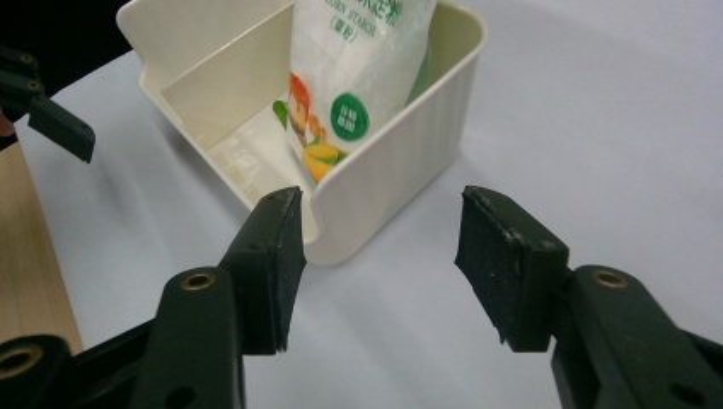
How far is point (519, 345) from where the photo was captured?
0.076 meters

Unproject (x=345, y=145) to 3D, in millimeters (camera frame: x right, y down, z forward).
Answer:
(-8, -32, 202)

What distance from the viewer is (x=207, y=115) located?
0.915ft

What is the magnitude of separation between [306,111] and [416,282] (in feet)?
0.383

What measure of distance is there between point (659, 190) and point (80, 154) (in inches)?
13.68

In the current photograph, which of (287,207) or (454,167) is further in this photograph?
(454,167)

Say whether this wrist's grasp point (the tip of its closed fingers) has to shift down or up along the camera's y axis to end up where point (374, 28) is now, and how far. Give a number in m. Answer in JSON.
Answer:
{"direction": "up", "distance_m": 0.093}

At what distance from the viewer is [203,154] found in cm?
22.6

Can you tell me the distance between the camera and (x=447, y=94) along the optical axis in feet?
0.566

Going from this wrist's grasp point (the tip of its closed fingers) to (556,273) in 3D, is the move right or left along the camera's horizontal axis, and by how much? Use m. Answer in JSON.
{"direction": "right", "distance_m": 0.028}

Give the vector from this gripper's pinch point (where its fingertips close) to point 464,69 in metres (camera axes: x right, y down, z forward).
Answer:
(0.038, -0.068, 0.056)

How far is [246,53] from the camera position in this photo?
27.2 cm

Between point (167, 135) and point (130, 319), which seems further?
point (167, 135)

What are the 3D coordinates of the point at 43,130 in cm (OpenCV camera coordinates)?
(-19.3, -4.5, 22.4)

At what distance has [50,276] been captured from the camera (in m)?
0.277

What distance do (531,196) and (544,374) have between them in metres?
0.101

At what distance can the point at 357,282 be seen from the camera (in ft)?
0.716

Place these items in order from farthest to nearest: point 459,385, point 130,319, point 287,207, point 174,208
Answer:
point 174,208 > point 130,319 > point 459,385 > point 287,207

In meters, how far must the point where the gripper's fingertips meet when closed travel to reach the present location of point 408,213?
0.126

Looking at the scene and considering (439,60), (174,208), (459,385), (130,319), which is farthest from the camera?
(174,208)

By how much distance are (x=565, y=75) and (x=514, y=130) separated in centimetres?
6.4

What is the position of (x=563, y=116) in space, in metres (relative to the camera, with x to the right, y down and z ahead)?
(0.138, -0.060, 0.252)

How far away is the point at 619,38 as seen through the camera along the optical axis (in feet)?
0.911

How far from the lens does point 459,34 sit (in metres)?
0.191

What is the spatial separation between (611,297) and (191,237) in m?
0.258

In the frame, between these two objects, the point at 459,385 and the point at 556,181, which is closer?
the point at 459,385

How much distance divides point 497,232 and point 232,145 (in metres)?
0.260
